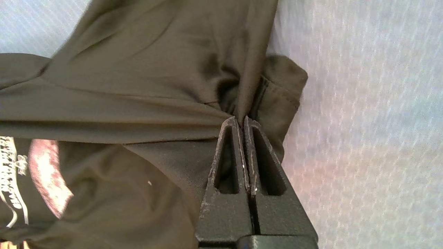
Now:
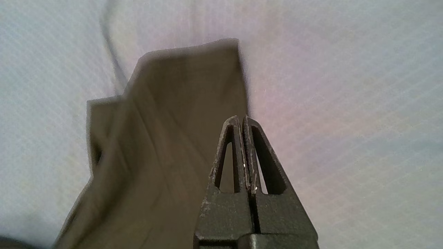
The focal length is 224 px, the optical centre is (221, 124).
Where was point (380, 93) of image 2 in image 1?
out of view
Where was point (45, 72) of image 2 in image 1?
out of view
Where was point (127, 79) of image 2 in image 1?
out of view
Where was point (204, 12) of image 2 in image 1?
out of view
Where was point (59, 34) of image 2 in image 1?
out of view
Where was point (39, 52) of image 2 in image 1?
out of view
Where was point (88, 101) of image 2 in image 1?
out of view
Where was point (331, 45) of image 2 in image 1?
out of view
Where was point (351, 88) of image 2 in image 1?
out of view
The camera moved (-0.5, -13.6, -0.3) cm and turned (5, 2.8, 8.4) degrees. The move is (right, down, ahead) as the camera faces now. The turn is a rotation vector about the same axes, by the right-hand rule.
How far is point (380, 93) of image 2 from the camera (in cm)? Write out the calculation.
In image 1: out of view, so can't triangulate
Estimated depth ~ 15.5 cm
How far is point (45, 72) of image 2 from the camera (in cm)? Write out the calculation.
In image 1: out of view, so can't triangulate
Estimated depth ~ 24.3 cm
